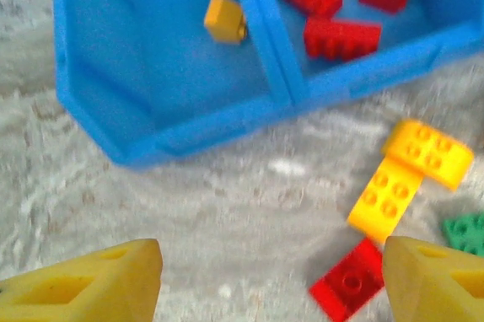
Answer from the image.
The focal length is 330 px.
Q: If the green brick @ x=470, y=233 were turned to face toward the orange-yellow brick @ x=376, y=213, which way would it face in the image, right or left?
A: left
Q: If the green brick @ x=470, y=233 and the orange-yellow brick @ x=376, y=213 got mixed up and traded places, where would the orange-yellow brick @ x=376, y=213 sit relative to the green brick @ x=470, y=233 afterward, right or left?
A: right
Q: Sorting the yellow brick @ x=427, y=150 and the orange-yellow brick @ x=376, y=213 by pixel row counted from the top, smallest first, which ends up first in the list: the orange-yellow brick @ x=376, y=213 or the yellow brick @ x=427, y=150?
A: the yellow brick
